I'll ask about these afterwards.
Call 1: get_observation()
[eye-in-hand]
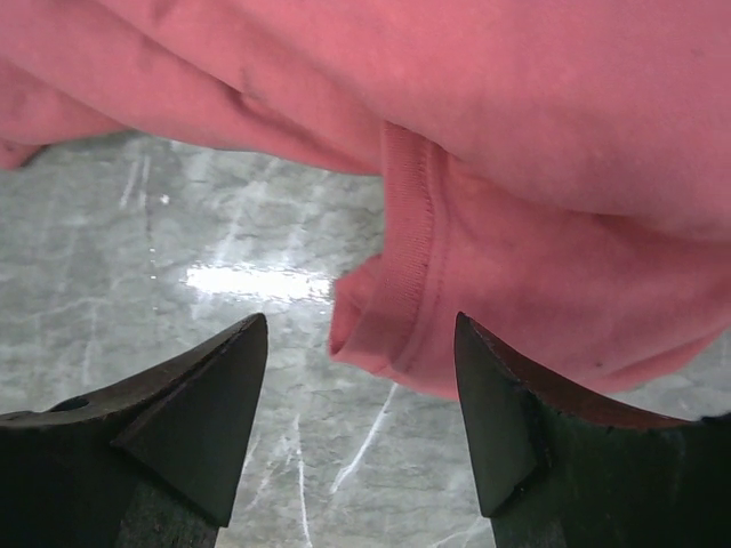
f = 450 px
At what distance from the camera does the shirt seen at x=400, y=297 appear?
16.3 cm
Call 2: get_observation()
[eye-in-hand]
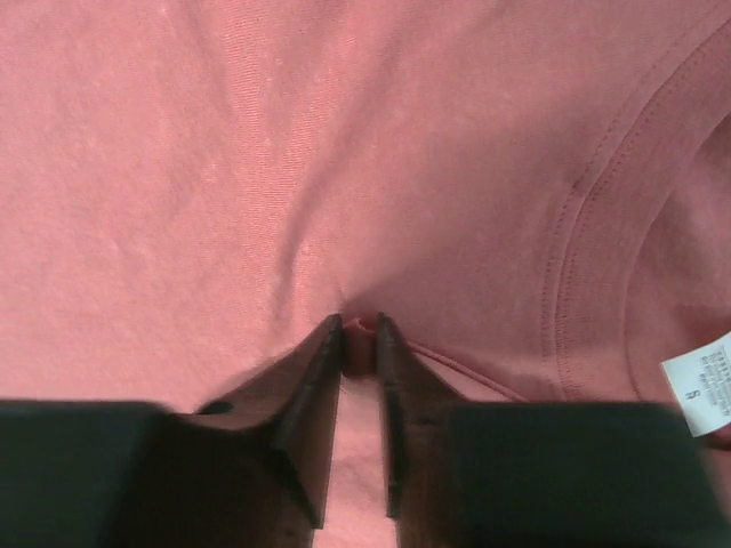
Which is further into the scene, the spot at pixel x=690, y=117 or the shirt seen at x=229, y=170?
the shirt seen at x=229, y=170
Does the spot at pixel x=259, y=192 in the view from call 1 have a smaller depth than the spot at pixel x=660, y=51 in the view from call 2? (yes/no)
no
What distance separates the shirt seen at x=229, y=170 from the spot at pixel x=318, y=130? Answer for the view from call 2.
3.2 cm
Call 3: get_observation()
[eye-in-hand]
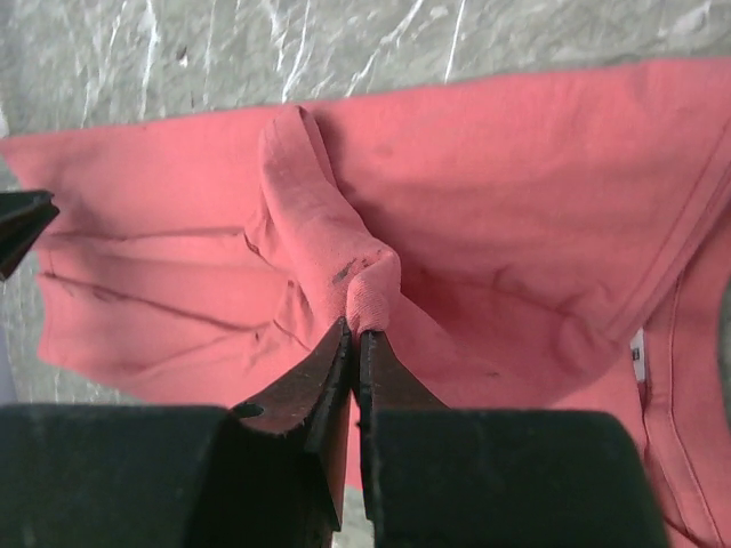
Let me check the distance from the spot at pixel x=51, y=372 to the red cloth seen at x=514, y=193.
61.5 cm
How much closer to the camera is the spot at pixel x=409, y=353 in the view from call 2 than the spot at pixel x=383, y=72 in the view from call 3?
13.0 cm
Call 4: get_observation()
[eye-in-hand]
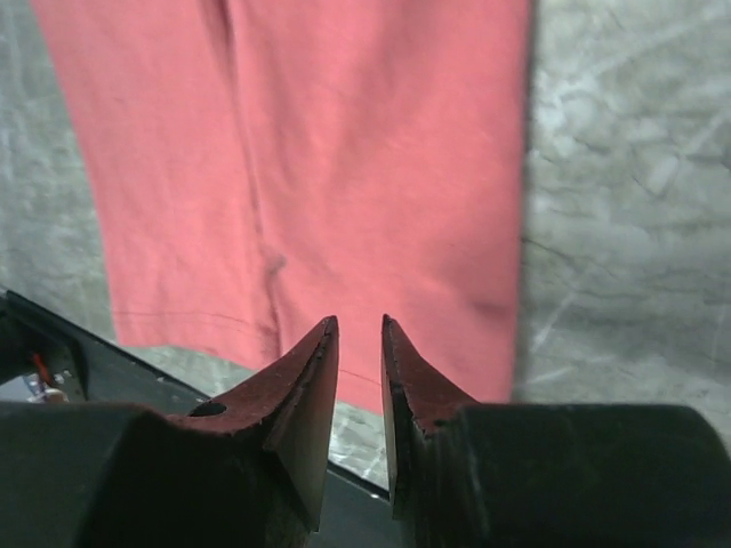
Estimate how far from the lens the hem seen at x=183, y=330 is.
27.8 cm
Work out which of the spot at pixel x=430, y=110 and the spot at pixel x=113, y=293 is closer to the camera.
the spot at pixel x=430, y=110
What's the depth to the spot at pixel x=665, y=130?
12.5 cm
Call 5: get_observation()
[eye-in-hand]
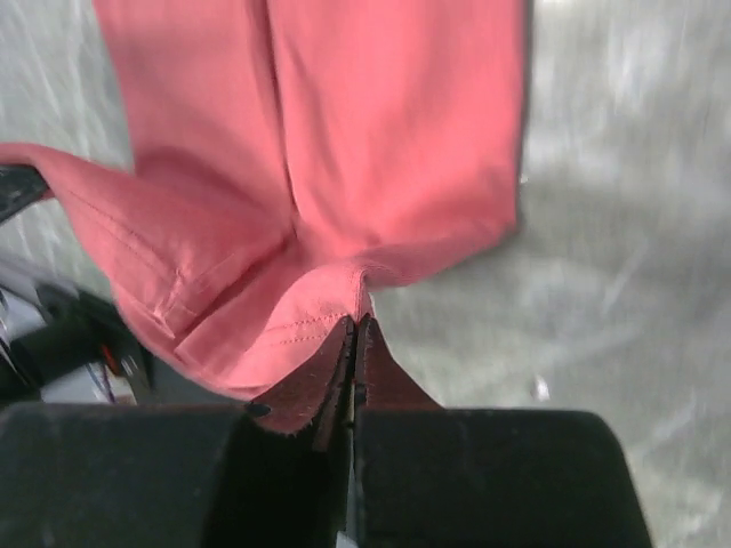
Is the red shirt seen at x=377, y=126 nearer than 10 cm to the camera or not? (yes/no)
no
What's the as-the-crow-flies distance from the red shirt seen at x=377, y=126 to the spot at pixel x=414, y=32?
3.8 cm
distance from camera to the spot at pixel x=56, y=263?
46.8 cm
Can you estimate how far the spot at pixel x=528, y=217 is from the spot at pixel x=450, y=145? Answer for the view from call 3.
5.2 cm
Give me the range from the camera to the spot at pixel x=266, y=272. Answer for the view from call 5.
23.3 cm
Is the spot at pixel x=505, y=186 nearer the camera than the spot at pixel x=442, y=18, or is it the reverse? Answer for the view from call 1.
the spot at pixel x=442, y=18
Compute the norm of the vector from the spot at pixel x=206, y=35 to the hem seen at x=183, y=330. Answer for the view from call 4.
17.0 cm
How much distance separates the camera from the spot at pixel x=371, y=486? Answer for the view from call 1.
23.9 cm
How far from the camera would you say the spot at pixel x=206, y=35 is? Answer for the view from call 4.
19.1 cm
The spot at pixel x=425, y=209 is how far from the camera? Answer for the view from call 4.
17.0 cm
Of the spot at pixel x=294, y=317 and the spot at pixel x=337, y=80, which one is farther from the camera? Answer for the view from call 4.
the spot at pixel x=294, y=317
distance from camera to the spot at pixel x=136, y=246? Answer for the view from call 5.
21.3 cm
